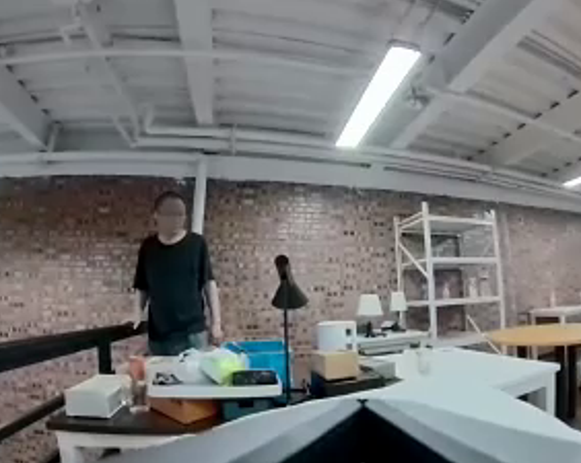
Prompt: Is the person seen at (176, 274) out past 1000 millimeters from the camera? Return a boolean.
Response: true

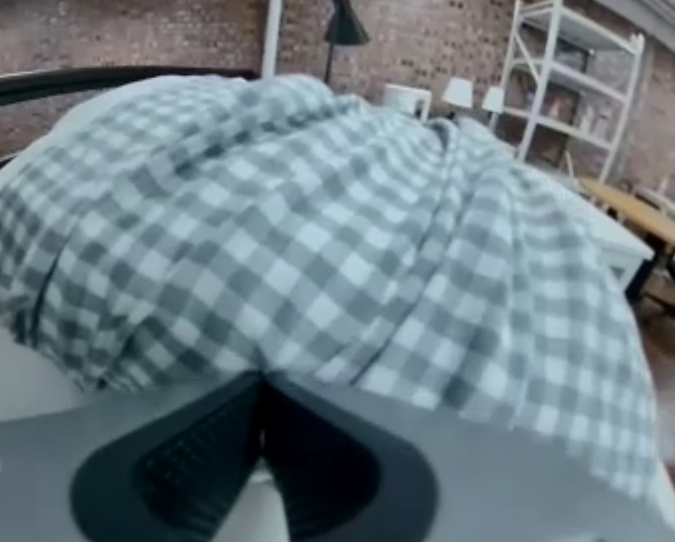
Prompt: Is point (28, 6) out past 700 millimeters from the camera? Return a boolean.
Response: true

